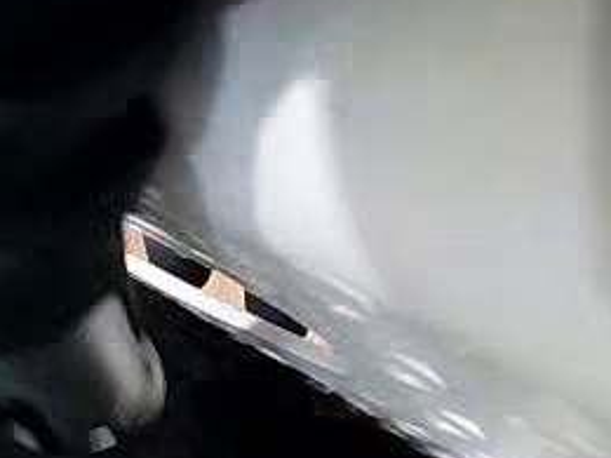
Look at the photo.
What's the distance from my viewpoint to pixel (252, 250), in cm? 7.3cm.
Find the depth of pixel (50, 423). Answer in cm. Maybe 8.0cm.
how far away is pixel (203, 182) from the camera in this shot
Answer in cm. It's about 6.7cm away.
